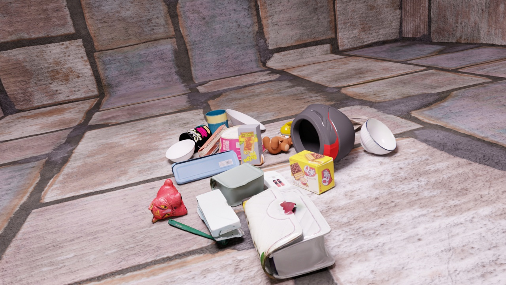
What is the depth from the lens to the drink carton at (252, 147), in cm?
116.2
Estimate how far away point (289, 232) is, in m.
0.686
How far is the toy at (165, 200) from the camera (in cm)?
95.0
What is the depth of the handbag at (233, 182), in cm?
98.0
